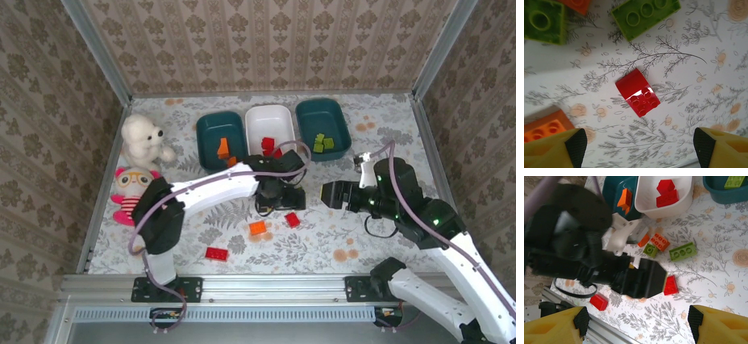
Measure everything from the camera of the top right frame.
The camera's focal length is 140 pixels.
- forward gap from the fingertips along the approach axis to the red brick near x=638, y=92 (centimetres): 6.2
